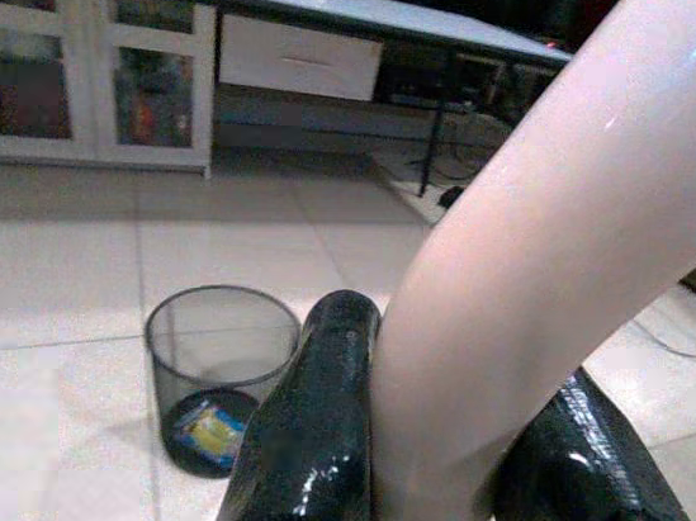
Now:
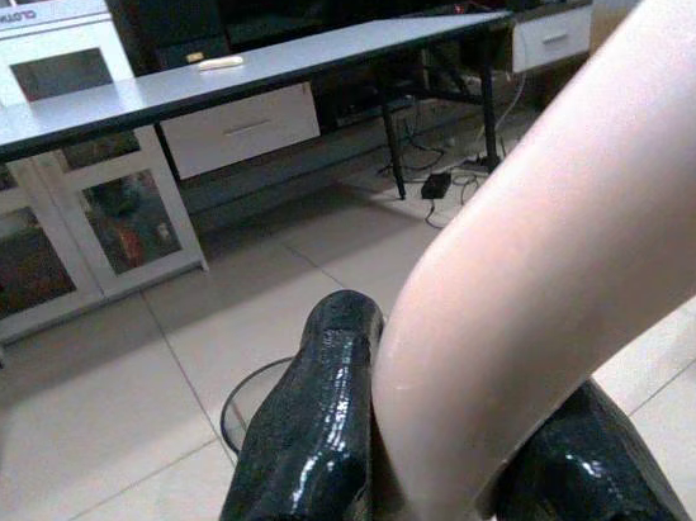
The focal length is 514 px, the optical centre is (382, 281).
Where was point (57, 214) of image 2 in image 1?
[84, 59]
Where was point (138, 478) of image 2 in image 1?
[48, 341]
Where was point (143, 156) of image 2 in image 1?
[193, 42]
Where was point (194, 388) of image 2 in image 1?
[142, 281]
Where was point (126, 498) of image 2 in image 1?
[26, 355]
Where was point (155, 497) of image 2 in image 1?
[55, 366]
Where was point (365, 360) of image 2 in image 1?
on the gripper
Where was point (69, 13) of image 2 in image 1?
out of view
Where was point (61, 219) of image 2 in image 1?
[86, 65]
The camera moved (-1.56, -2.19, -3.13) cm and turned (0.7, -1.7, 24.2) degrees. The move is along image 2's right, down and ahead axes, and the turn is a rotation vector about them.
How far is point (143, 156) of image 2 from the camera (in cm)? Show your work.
Match in image 1: (193, 42)
Lens distortion: small
Without the rotation = (193, 42) rotated by (-0.7, 1.7, -24.2) degrees = (132, 146)
Disparity in x = 132 − 143 = -11 px
Pixels from centre = 132 − 382 = -250 px
Depth = (focal length × move right − pixels from centre × move ahead) ÷ disparity = (514 × (-1.56) − (-250) × (-3.13)) ÷ (-11) = (-801.84 − 782.5) ÷ (-11) = -1584.34 ÷ (-11) = 144.0 cm
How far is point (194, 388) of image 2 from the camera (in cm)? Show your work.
Match in image 1: (142, 281)
Lens distortion: small
Without the rotation = (142, 281) rotated by (-0.7, 1.7, -24.2) degrees = (182, 381)
Disparity in x = 182 − 194 = -12 px
Pixels from centre = 182 − 382 = -200 px
Depth = (focal length × move right − pixels from centre × move ahead) ÷ disparity = (514 × (-1.56) − (-200) × (-3.13)) ÷ (-12) = (-801.84 − 626) ÷ (-12) = -1427.84 ÷ (-12) = 119.0 cm
